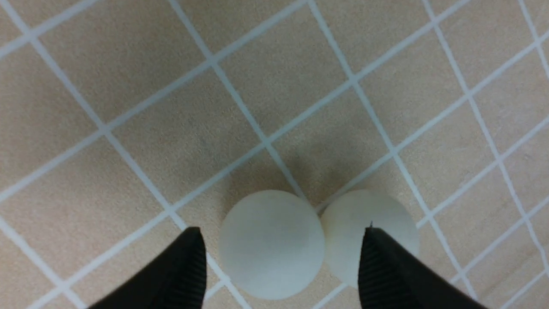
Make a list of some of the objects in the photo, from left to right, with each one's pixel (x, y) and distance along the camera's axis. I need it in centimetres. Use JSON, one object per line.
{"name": "white ball", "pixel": [271, 244], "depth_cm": 13.1}
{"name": "white ball", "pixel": [344, 222], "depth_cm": 14.5}

